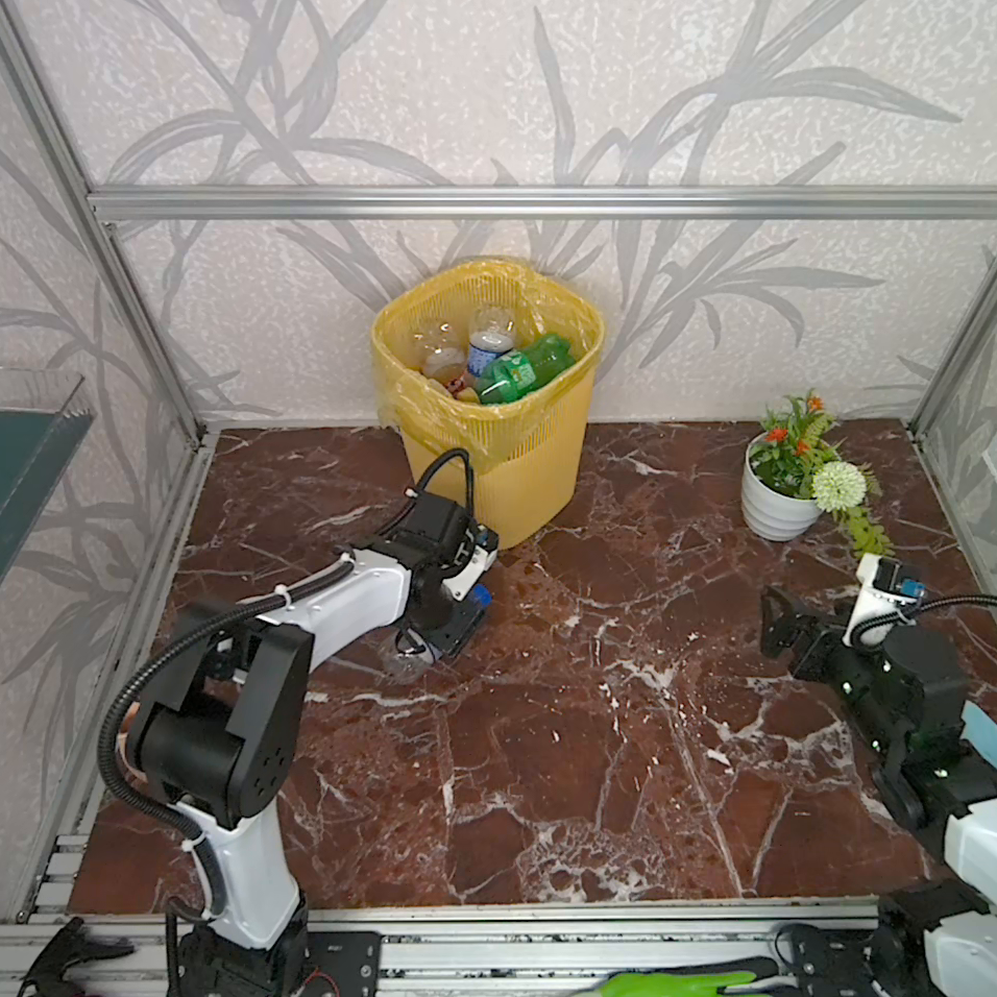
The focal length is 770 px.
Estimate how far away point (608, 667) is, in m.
0.966
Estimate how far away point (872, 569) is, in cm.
73.1
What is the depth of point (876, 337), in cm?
115.5
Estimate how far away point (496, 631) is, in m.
0.999
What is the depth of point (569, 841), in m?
0.835
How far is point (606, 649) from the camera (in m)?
0.984
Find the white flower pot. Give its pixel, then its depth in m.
(778, 515), 1.029 m
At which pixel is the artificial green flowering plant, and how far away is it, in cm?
(798, 456), 99.1 cm
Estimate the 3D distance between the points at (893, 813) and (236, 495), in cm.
93.1
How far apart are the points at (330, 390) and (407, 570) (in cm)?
61.5
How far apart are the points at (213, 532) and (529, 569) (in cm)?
46.0
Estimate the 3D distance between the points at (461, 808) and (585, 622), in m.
0.283
